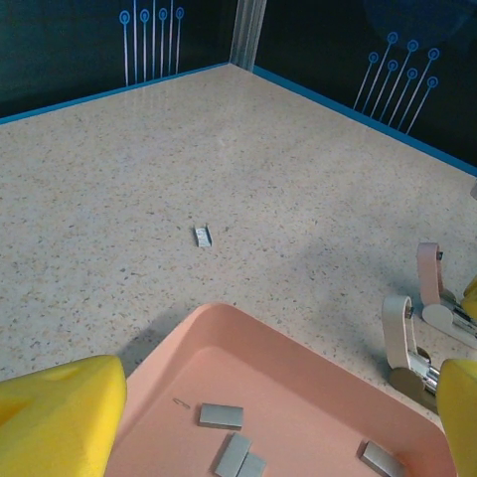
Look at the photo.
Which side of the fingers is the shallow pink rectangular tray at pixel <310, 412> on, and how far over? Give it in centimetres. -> 2.1 right
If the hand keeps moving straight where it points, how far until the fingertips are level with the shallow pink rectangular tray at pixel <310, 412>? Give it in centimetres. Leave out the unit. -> 11.2
